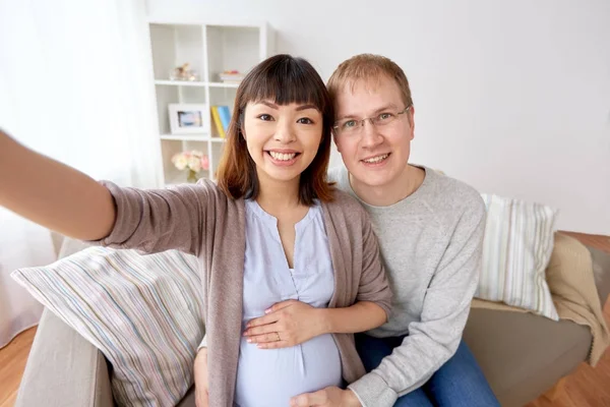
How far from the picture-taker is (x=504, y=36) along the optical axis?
278 centimetres

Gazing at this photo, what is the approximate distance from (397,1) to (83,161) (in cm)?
241

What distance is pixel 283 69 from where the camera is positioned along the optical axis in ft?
2.71

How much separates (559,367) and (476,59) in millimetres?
2297

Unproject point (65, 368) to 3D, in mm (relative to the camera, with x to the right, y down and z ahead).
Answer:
(-541, 373, 825)

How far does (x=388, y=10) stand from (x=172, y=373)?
2.76m

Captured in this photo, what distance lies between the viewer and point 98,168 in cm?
223

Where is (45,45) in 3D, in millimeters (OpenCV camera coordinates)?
(-1297, -789, 1824)

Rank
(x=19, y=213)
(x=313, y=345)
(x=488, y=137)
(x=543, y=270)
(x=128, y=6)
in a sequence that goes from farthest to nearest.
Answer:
(x=488, y=137) > (x=128, y=6) > (x=543, y=270) > (x=313, y=345) > (x=19, y=213)

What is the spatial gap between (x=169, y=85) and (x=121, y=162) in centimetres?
70

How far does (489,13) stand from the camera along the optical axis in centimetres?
273

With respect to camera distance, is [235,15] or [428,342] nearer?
[428,342]

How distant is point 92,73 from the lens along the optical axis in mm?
2139

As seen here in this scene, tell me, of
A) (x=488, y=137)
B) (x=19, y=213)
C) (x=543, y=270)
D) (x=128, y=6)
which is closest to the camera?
(x=19, y=213)

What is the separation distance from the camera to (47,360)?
834mm

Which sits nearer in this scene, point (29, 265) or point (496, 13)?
point (29, 265)

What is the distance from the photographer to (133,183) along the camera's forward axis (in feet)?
8.49

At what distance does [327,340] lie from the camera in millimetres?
925

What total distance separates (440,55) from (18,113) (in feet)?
8.99

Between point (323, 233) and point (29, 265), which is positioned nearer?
point (323, 233)

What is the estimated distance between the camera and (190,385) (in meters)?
1.09

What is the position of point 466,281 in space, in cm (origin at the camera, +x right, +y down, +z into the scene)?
(45, 22, 101)

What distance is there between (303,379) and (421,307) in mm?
436
